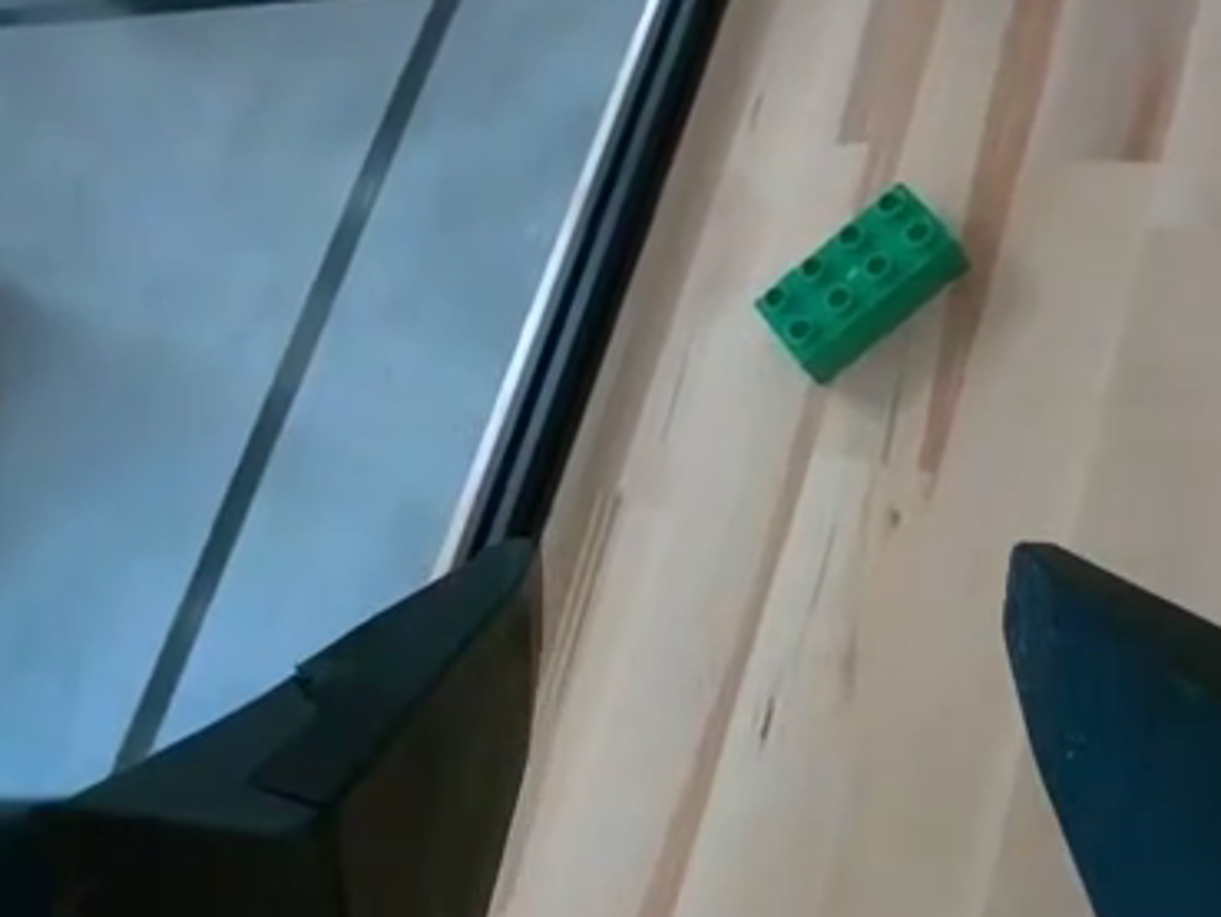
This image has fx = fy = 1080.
The green block is roughly 3.6 cm across.
At full length, the green block measures close to 6.4 cm.
The depth at the green block is 35.2 cm.
